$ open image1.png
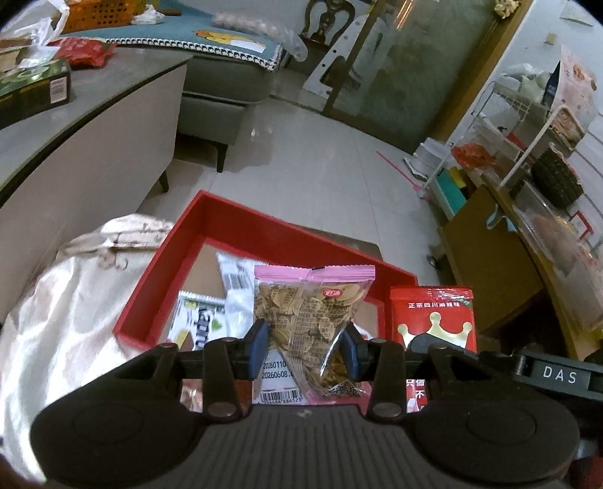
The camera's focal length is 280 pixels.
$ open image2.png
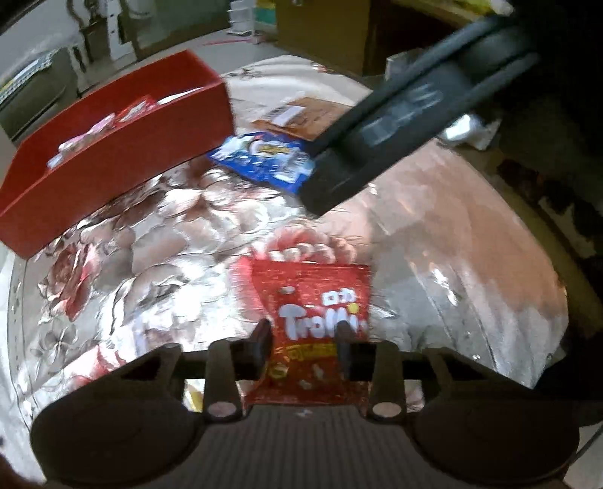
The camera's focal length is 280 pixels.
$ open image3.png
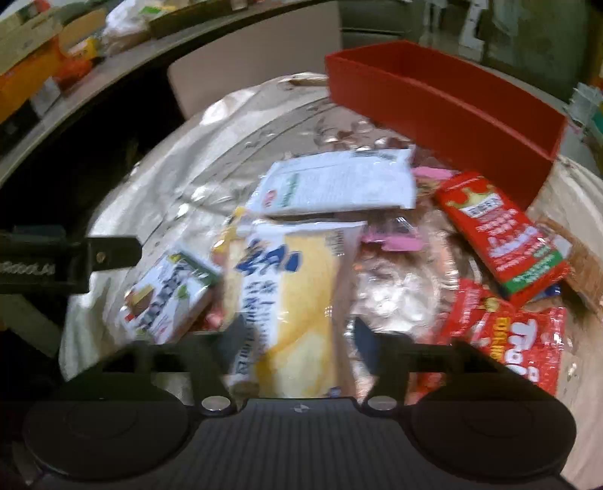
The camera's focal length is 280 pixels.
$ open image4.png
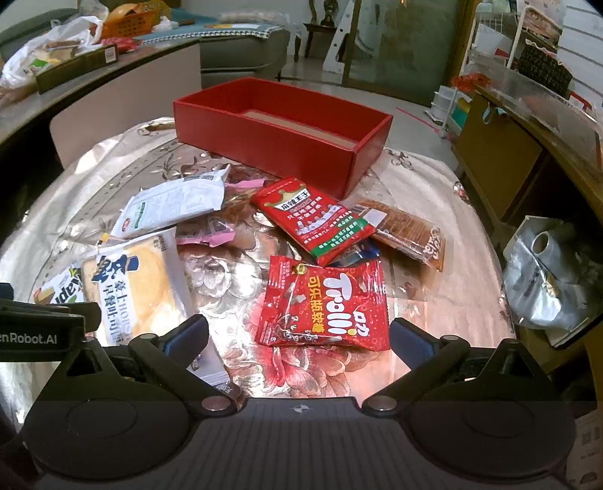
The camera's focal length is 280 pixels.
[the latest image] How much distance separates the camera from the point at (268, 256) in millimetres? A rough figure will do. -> Approximately 262 mm.
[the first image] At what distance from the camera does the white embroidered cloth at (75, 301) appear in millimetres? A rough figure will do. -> 213 mm, roughly.
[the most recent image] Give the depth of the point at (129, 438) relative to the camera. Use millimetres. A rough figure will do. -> Close to 38 mm.
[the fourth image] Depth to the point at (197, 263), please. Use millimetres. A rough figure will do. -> I'd say 246 mm.
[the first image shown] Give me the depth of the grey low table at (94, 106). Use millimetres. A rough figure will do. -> 236 mm or so.
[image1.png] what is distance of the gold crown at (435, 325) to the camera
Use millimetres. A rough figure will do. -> Somewhere near 168 mm.
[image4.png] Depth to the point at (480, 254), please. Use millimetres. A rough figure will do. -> It's 299 mm away.
